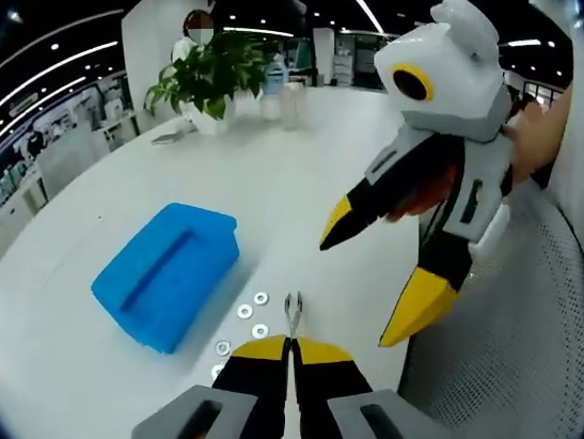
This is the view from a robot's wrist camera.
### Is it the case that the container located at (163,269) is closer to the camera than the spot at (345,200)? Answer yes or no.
No

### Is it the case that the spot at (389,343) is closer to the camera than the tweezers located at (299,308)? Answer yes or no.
Yes

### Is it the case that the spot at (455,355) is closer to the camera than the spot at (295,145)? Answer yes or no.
Yes

